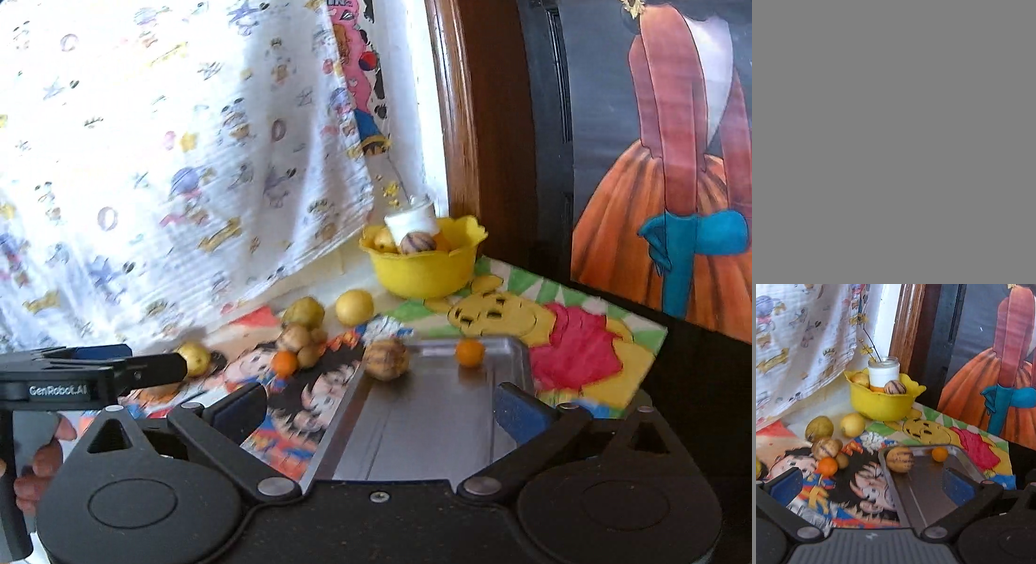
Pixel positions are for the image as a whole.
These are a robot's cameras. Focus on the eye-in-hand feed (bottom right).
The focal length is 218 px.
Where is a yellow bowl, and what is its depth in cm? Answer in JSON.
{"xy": [882, 403], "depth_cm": 51.7}
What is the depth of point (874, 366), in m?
0.531
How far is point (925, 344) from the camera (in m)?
0.819
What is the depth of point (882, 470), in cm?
39.0
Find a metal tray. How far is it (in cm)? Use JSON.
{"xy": [929, 500], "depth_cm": 34.4}
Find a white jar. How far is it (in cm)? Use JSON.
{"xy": [884, 372], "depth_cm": 51.9}
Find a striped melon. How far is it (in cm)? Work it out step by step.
Pixel: (900, 458)
Opposite edges: (885, 460), (913, 460)
Span in the image = 913 − 885 = 28 px
True span ≈ 5.2 cm
Depth = focal length × true span ÷ span in the image = 218 × 5.2 ÷ 28 = 40.5 cm
